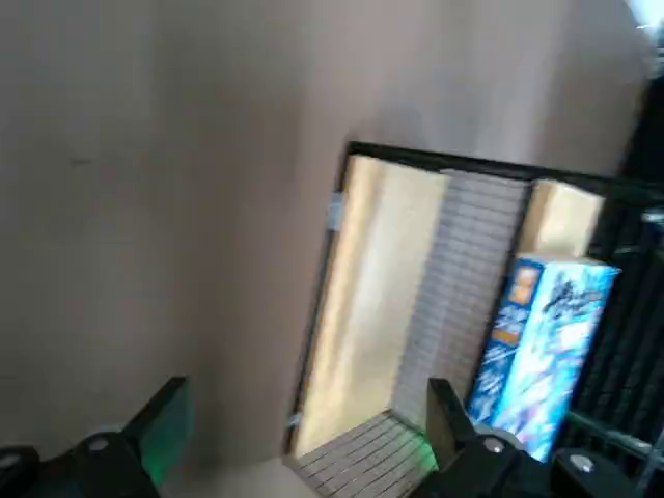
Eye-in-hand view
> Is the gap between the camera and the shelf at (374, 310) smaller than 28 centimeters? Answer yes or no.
No.
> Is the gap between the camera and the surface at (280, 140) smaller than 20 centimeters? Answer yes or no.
No.
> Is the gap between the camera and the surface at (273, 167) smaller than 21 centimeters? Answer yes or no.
No.
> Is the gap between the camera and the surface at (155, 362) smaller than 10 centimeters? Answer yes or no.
No.
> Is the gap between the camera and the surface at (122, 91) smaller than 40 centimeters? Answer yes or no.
Yes.
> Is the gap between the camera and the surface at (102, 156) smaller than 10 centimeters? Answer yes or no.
No.
